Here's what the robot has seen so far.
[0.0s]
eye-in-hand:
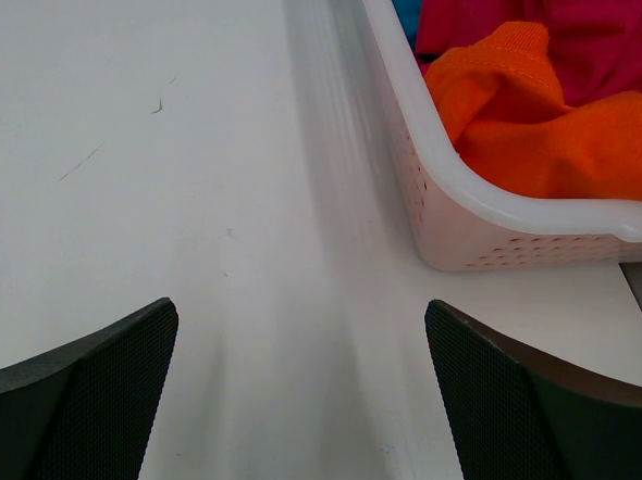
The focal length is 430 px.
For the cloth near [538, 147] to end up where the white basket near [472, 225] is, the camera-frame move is 0.5 inches left, 1.0 inches down and 1.0 inches forward.
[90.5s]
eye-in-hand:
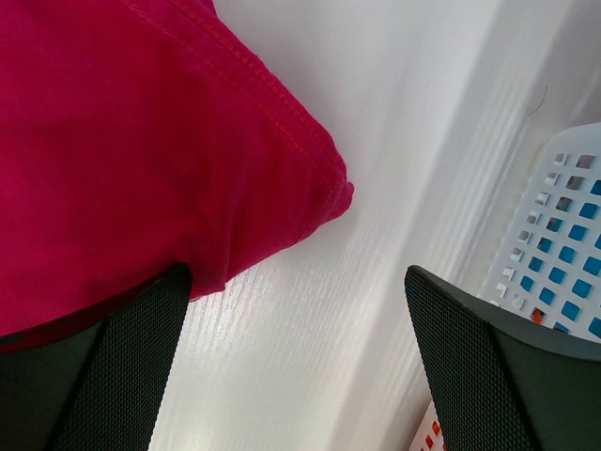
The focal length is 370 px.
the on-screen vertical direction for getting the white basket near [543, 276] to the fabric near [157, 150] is up
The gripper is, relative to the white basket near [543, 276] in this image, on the left.
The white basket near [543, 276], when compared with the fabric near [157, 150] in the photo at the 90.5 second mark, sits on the right.
